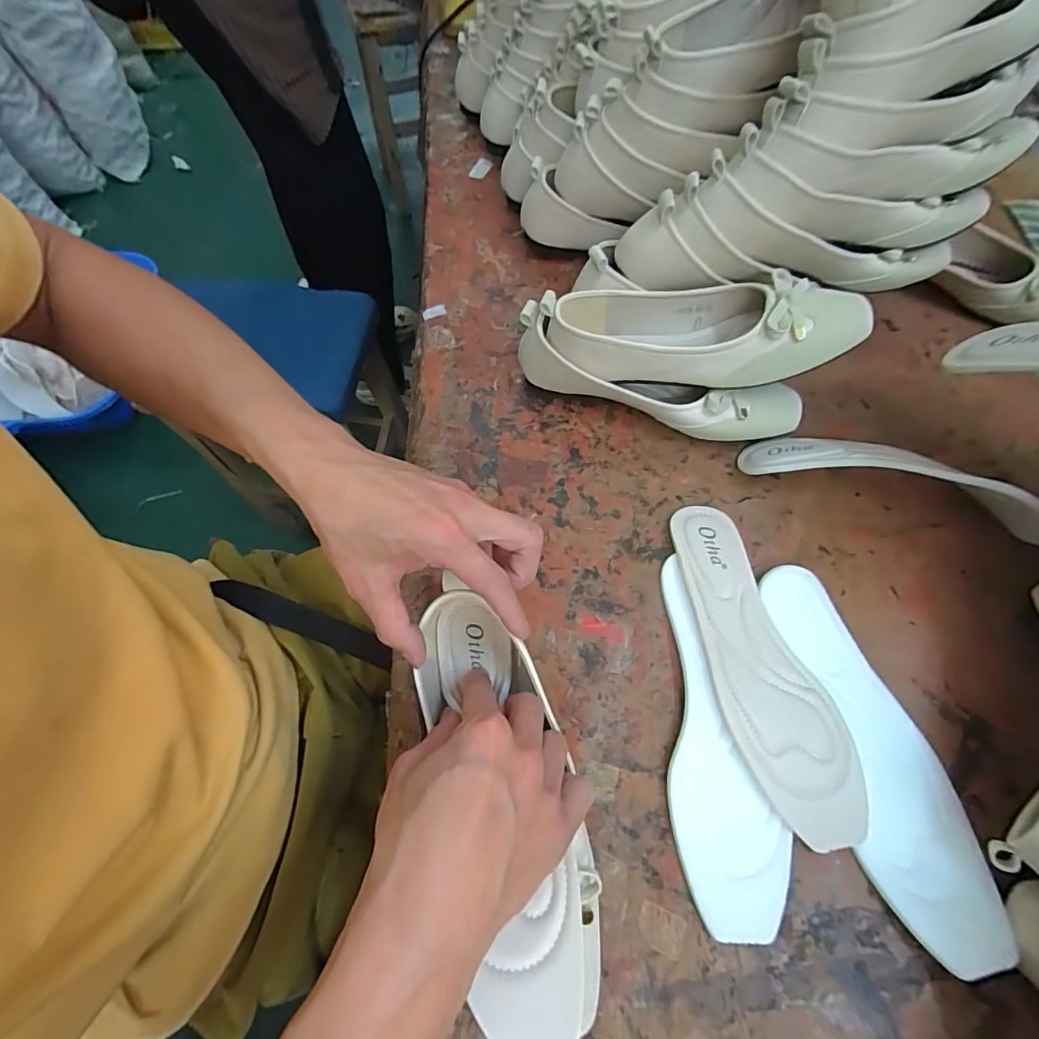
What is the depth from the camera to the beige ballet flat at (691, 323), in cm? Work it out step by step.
Opposite edges: (551, 346), (873, 312)
Real size across the line of sight ≈ 27.0 cm
Size in pixels = √((873 − 551)² + (346 − 312)²) = 324 px
Focal length ≈ 480 px
Distance from the camera = focal length × real size / size in pixels = 480 × 27.0 / 324 = 40.0 cm
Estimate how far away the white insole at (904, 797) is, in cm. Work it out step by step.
Opposite edges: (795, 567), (973, 981)
Real size across the line of sight ≈ 30.7 cm
Size in pixels = √((973 − 795)² + (981 − 567)²) = 451 px
Distance from the camera = focal length × real size / size in pixels = 480 × 30.7 / 451 = 32.7 cm
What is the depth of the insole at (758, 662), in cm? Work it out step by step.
Opposite edges: (677, 510), (849, 849)
Real size across the line of sight ≈ 27.9 cm
Size in pixels = √((849 − 677)² + (849 − 510)²) = 380 px
Distance from the camera = focal length × real size / size in pixels = 480 × 27.9 / 380 = 35.2 cm
